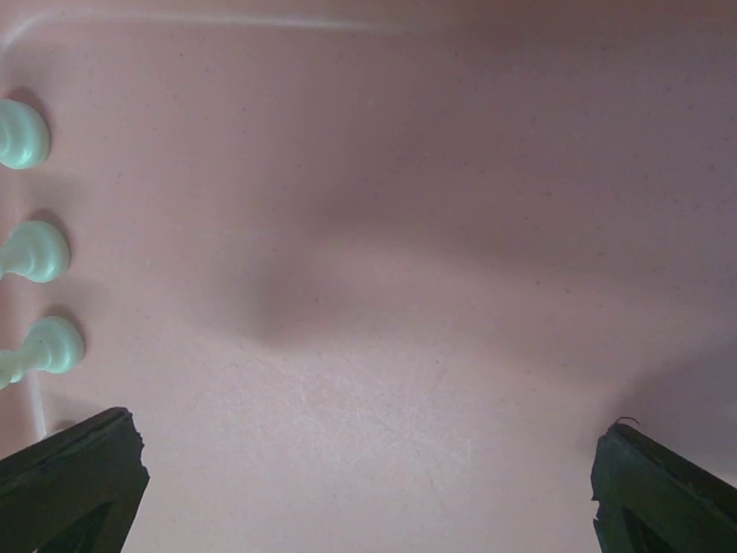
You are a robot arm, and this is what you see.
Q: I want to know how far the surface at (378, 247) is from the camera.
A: 10.0 cm
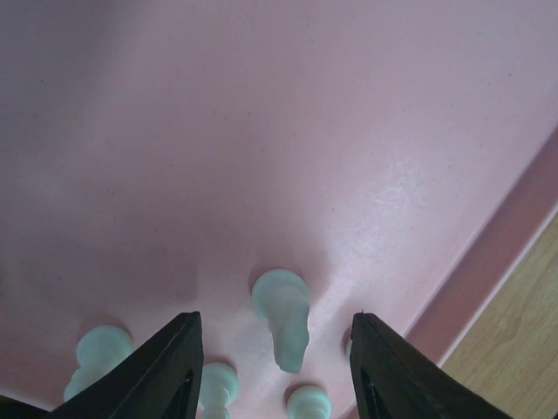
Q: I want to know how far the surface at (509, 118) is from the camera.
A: 10.9 cm
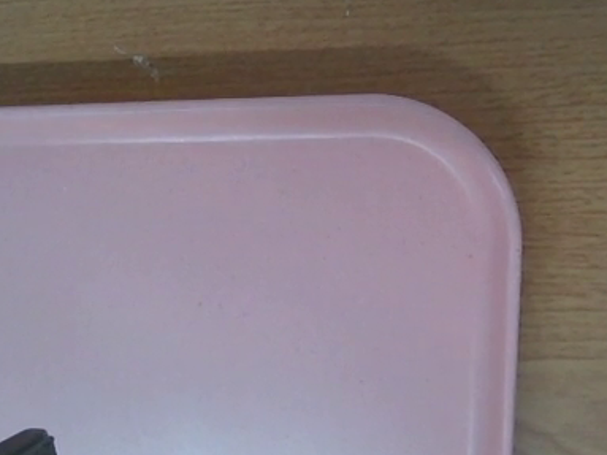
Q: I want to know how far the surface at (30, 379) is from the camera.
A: 18.1 cm
